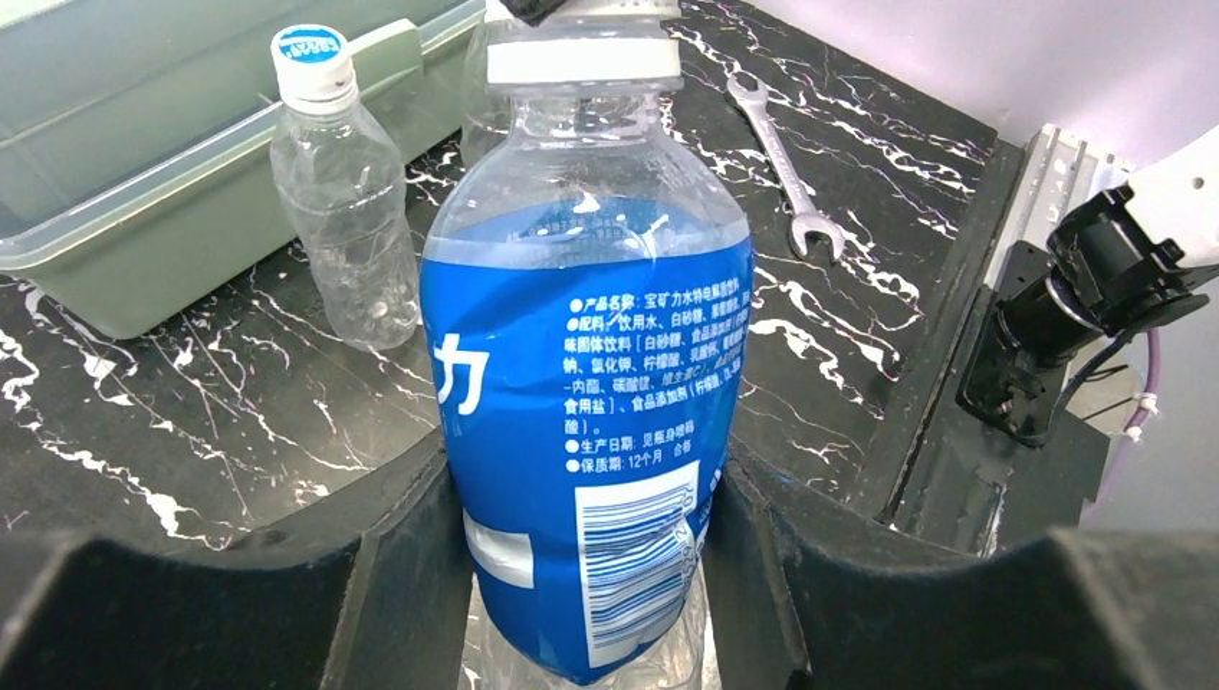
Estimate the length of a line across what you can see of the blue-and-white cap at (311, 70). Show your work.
Actual size: about 2.9 cm
Opposite edges: (278, 77), (351, 62)
Apparent size = sqrt((351 - 278)^2 + (77 - 62)^2) = 75 px
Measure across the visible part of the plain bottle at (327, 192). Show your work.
Actual size: about 5.9 cm
Opposite edges: (286, 209), (401, 164)
Apparent size = sqrt((401 - 286)^2 + (209 - 164)^2) = 123 px
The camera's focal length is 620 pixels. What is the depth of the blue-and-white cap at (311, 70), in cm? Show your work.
Depth = focal length * actual size / apparent size = 620 * 2.9 / 75 = 24.0 cm
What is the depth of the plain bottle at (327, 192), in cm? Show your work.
Depth = focal length * actual size / apparent size = 620 * 5.9 / 123 = 29.7 cm
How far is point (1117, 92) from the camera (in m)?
0.600
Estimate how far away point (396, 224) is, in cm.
33.3
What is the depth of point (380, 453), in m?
0.389
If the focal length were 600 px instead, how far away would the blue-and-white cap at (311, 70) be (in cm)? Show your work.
Depth = focal length * actual size / apparent size = 600 * 2.9 / 75 = 23.2 cm
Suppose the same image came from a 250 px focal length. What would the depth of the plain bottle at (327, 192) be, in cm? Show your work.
Depth = focal length * actual size / apparent size = 250 * 5.9 / 123 = 12.0 cm
